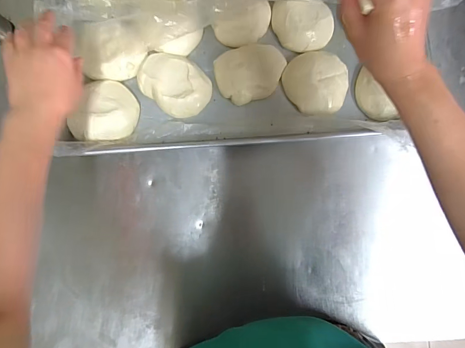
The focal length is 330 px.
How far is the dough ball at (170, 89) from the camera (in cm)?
53.6
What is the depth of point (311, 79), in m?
0.539
